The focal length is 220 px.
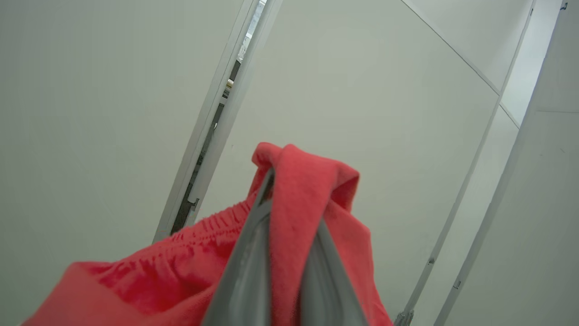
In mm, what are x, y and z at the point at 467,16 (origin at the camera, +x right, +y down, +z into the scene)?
(621, -498, 726)

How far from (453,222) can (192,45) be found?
1.12m

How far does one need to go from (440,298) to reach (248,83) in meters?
1.10

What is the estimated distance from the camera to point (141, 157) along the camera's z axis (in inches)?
18.31

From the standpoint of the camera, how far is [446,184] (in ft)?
2.97

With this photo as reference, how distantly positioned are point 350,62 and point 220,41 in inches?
13.31

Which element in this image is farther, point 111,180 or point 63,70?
point 111,180

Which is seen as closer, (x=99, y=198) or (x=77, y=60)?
(x=77, y=60)

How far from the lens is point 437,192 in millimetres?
895

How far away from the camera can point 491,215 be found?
31.18 inches

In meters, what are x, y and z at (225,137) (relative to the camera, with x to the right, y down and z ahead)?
(-0.148, -0.058, 0.525)

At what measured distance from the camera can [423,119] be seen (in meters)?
0.76

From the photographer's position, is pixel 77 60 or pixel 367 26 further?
pixel 367 26

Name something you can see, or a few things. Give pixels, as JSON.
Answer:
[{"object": "held garment", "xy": [158, 271]}]

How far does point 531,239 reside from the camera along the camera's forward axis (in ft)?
2.19

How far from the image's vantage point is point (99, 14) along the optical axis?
1.258 ft

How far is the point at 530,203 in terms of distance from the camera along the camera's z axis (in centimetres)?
69.5

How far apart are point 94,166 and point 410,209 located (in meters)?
0.97
